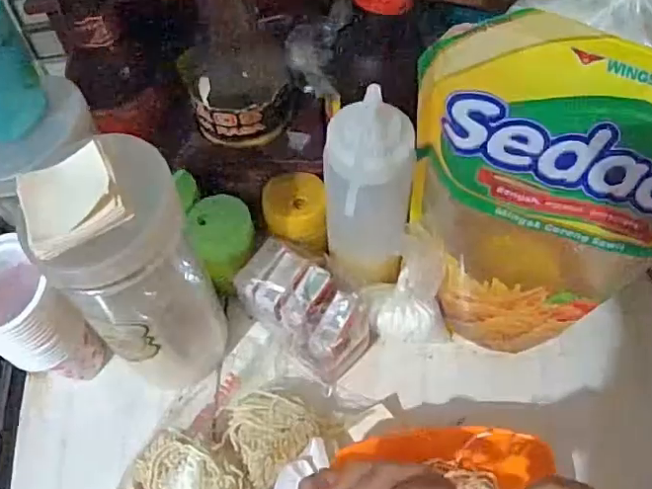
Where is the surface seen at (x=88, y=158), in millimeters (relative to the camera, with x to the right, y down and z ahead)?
(-122, -49, 301)

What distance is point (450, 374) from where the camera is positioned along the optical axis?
48.0cm

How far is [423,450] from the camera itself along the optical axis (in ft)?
1.278

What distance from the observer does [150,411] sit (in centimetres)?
46.6

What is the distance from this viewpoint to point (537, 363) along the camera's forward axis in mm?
479

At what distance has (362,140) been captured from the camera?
0.354m

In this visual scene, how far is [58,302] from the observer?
36.2 cm

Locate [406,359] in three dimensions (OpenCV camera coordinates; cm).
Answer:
(6.5, 9.3, 48.5)

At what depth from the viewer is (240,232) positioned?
44.4 centimetres

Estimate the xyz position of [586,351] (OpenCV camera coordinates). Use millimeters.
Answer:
(222, 84, 480)

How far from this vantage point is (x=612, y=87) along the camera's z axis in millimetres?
276

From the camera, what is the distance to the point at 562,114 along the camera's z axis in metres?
0.298
